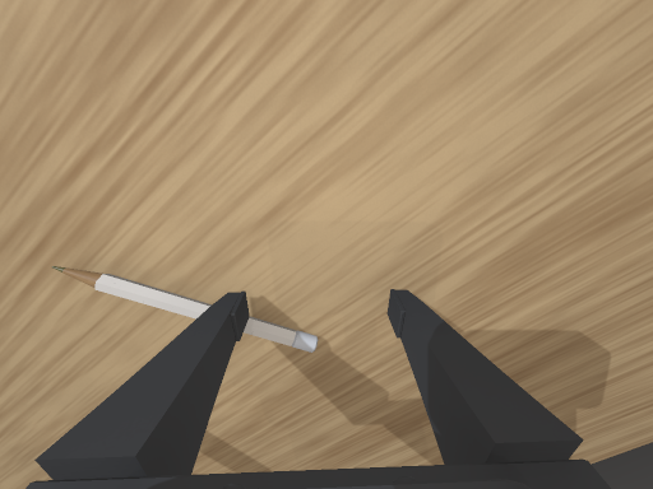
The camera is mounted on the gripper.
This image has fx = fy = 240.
- Depth reading at the pencil at 186,306?
a: 11.9 cm
b: 6.4 cm
c: 3.4 cm
d: 1.8 cm
- a
- Does the point at 160,206 or the point at 260,299 sit farther from the camera?
a: the point at 260,299
b: the point at 160,206
- a
- camera to the point at 36,186 distance pls
a: 10.2 cm
b: 4.9 cm
- a
- Depth estimate for the point at 649,49, please.
a: 14.5 cm
b: 8.7 cm
c: 24.3 cm
- b
- Could you estimate how far the point at 163,240 is from the camera?
a: 5.3 cm
b: 11.2 cm
c: 23.7 cm
- b
- If I'm looking through this camera, how far away is the point at 469,36?
a: 5.6 cm
b: 8.5 cm
- b
- What's the z-distance of the point at 301,195 from the camera?
a: 10.6 cm
b: 7.3 cm
- a
- Using depth, how far is the pencil at 186,306 from the point at 260,299?
a: 3.6 cm
b: 1.7 cm
- a
